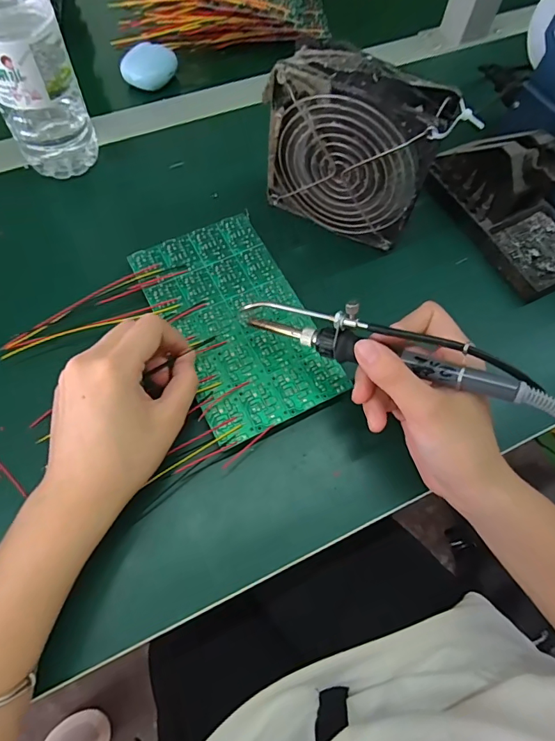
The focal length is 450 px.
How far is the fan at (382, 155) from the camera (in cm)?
33.8
